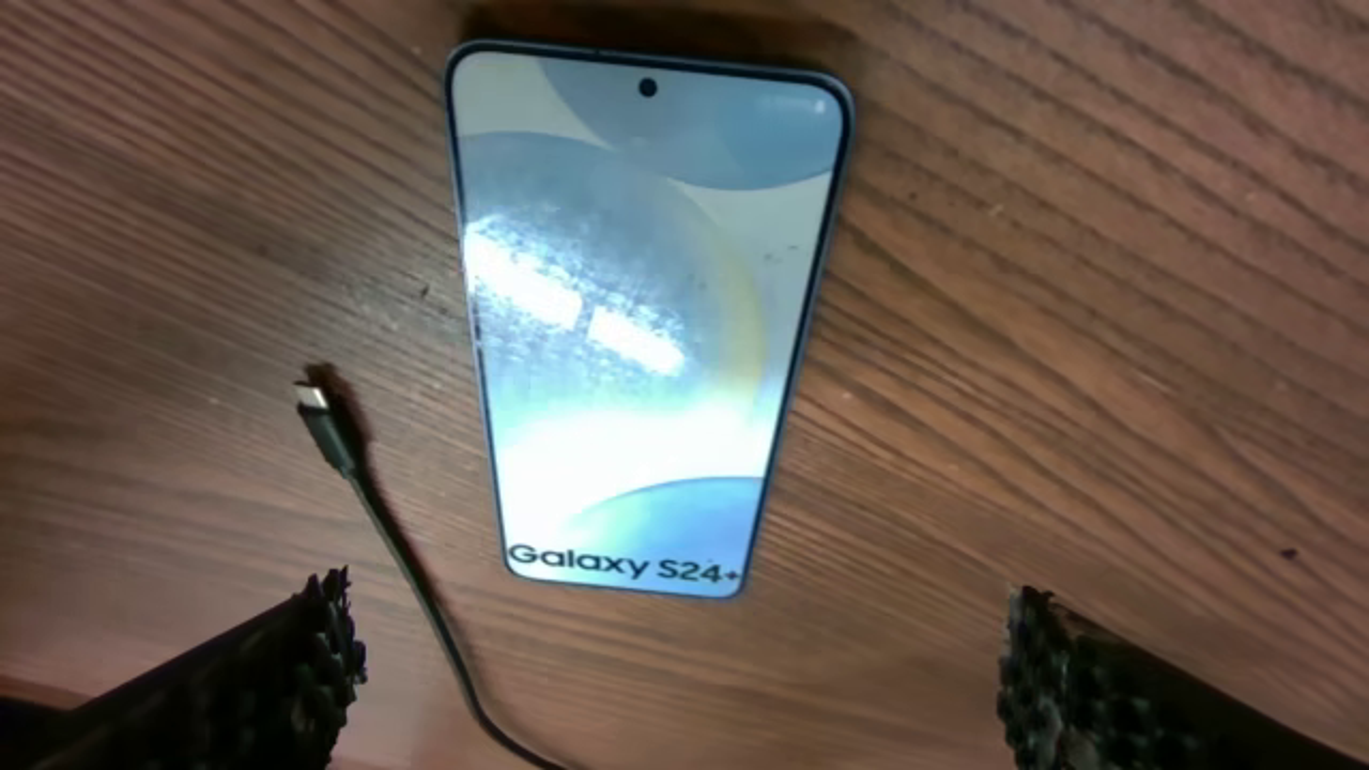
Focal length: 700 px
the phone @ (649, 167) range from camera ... 13.3 centimeters
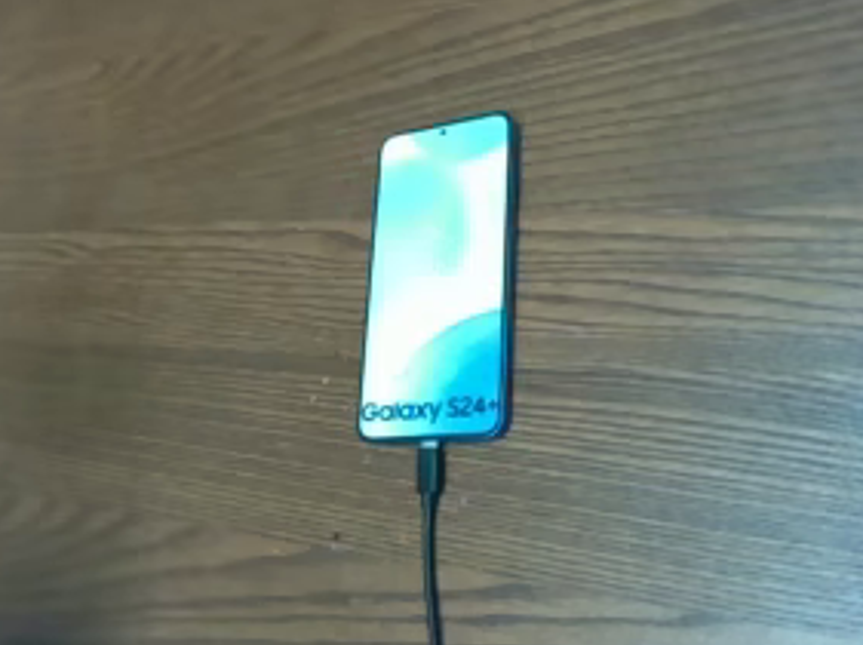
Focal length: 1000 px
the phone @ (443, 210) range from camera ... 48.3 centimeters
